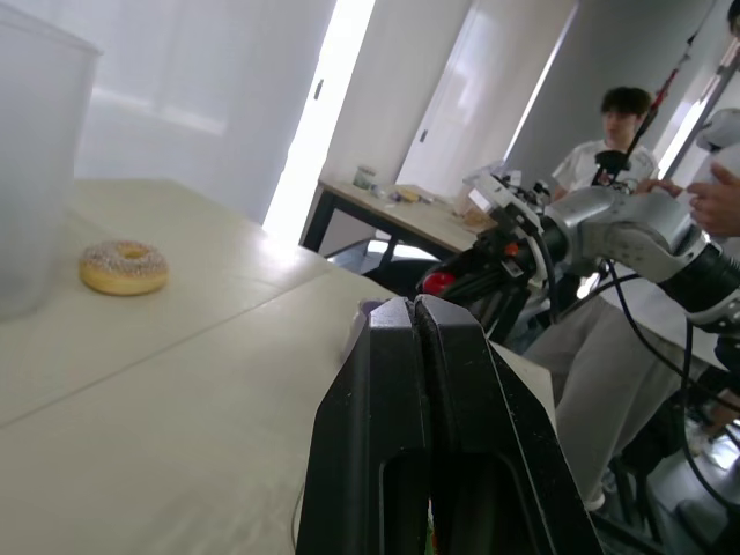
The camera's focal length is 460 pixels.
What's the depth to the point at x=128, y=297 (centimeters)? Leave out the unit. 46.6
Tell me the distance from the viewpoint to the point at x=376, y=369. In centimeters, please. Leave out the unit. 6.7
How much distance separates the camera from the point at x=84, y=251 (centimeters)? Leave out the unit. 51.2
So how far away from us is the point at x=130, y=305 in this picture (centimeters)? Leave out the unit. 45.4
distance from the point at x=376, y=369 to the point at x=128, y=297 (centimeters)? Leave out the unit. 47.1
